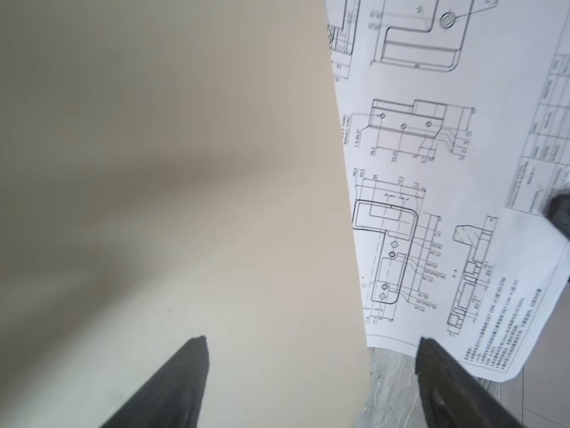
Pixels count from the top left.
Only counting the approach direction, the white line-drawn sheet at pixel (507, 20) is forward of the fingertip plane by 12.3 centimetres.
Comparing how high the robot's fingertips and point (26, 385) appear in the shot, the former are higher.
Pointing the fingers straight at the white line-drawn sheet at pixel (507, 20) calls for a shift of 11.2 centimetres right and 9.2 centimetres up.
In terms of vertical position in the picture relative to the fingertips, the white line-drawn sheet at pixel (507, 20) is further up.
